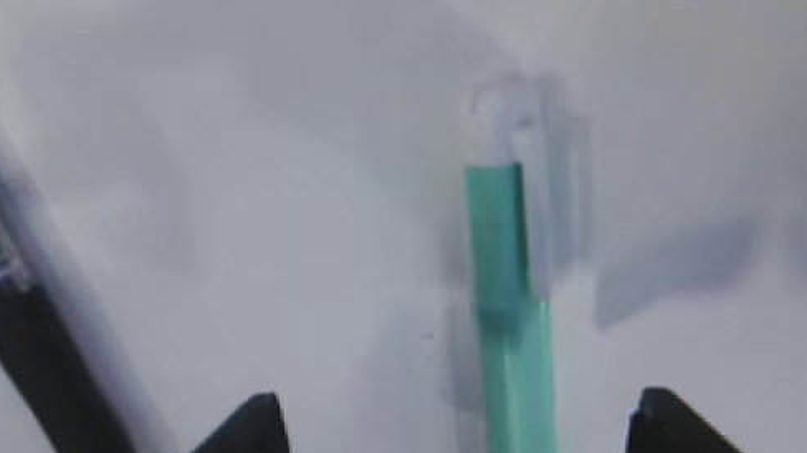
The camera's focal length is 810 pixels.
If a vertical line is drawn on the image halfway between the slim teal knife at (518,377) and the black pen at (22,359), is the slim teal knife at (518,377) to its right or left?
right
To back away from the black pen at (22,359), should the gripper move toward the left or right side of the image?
right
